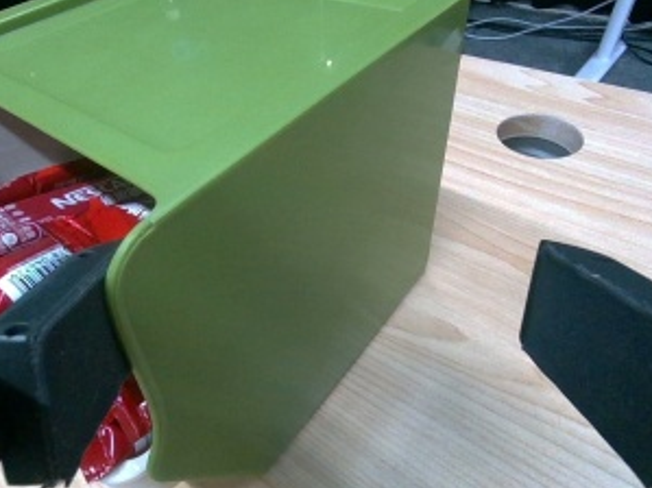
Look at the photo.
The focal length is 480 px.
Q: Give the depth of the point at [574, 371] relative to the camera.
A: 3.4 in
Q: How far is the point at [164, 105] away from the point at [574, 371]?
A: 4.0 in
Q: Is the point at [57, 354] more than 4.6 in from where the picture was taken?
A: No
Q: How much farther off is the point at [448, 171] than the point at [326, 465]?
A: 4.7 in
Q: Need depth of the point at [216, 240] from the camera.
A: 3.6 in
